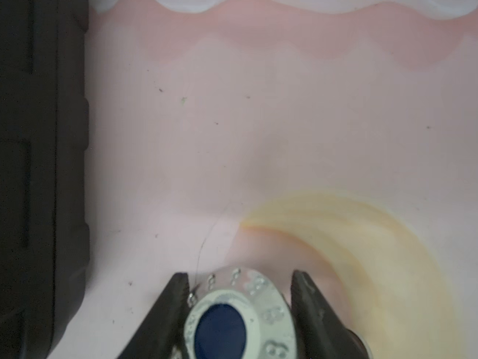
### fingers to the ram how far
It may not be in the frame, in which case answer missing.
missing

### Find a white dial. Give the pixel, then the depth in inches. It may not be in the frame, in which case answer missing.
x=232, y=327, 2.7in

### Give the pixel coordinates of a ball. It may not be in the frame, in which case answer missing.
missing

